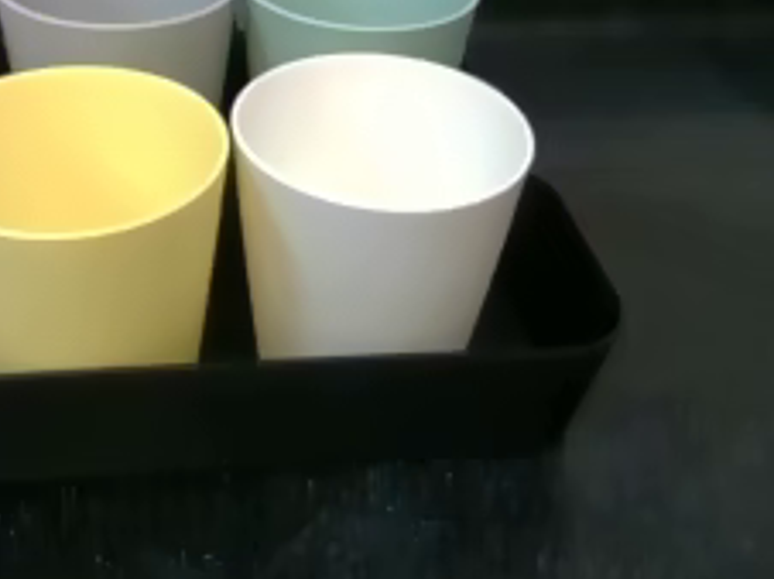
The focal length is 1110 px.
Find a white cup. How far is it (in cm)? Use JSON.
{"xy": [388, 149], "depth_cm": 30.9}
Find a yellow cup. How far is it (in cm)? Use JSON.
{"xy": [66, 159], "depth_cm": 29.4}
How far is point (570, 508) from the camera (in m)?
0.286
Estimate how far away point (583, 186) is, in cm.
41.4
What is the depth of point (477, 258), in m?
0.263
